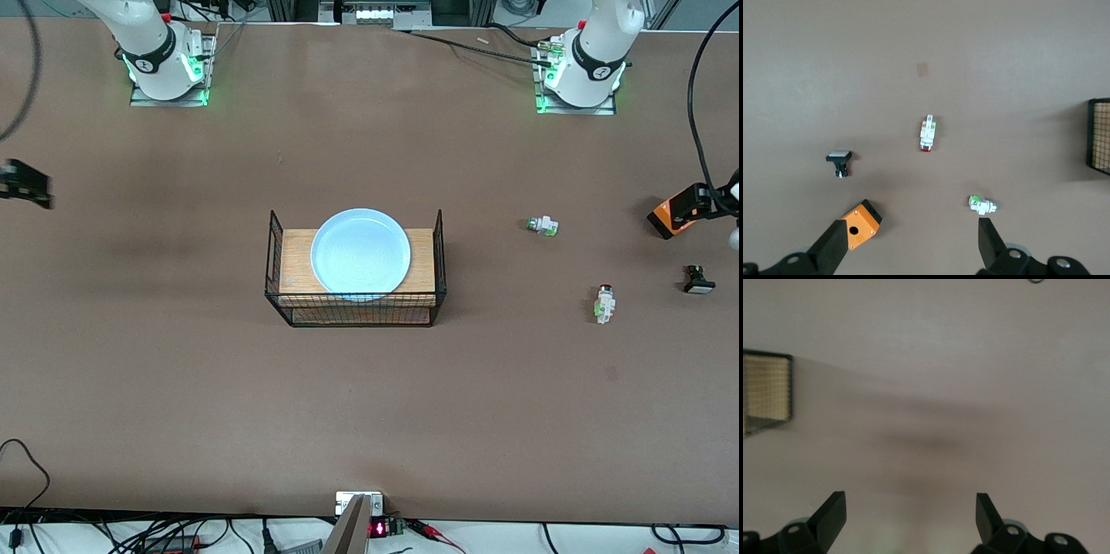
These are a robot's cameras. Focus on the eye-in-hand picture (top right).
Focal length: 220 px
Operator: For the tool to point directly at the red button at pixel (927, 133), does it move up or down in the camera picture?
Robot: Up.
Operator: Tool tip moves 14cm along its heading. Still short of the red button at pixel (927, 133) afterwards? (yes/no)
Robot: Yes.
